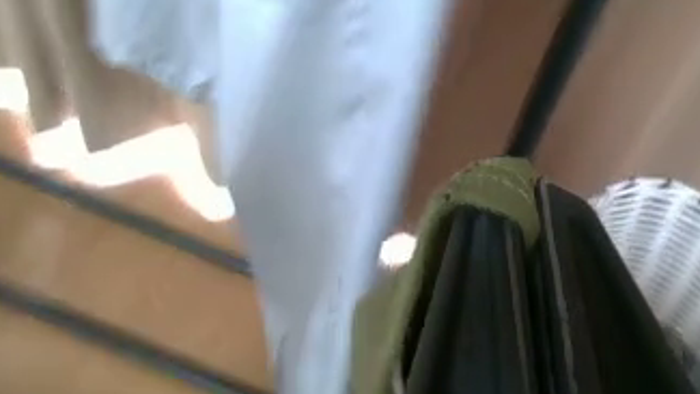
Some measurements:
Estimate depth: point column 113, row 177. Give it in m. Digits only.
0.949
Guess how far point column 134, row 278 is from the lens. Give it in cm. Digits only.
87.4
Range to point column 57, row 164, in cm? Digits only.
95.3
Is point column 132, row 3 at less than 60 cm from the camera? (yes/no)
yes
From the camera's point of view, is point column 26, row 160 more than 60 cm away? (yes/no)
yes
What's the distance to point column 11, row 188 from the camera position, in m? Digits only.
0.934
